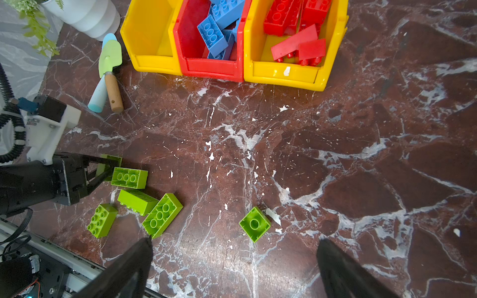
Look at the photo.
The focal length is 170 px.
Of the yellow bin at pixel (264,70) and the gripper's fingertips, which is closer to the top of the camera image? the yellow bin at pixel (264,70)
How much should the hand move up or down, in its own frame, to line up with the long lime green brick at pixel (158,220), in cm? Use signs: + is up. -13.6
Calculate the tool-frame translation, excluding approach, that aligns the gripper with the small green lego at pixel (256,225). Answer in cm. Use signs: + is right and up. (+3.6, -10.6)
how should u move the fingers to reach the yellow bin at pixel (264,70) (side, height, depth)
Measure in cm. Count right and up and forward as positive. (+5.1, +7.3, +21.3)
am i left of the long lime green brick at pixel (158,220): no
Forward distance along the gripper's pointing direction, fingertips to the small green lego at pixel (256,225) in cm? 10.4
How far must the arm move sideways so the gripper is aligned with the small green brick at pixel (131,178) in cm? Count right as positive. -18.2
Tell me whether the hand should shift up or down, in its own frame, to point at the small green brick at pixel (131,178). down
